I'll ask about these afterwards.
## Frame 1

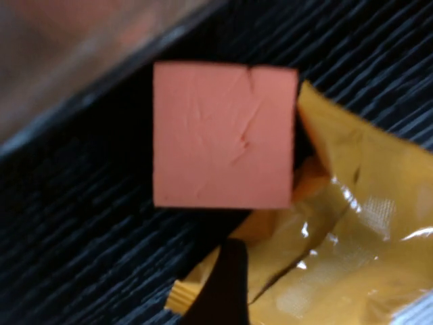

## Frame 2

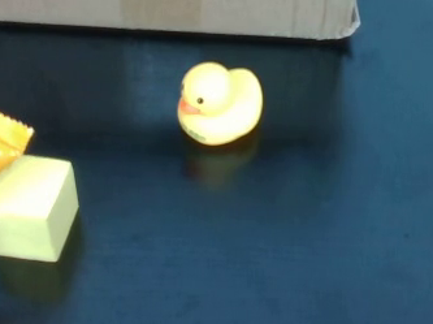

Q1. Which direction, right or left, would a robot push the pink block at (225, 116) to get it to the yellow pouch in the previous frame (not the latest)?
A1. right

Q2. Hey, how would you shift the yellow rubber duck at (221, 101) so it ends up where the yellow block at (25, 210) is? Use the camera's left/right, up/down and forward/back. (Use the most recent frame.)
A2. left: 8.6 centimeters / down: 4.7 centimeters / back: 6.8 centimeters

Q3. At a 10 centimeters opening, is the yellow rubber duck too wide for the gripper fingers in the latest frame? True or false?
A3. false

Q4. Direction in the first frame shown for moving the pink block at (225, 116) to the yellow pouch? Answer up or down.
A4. down

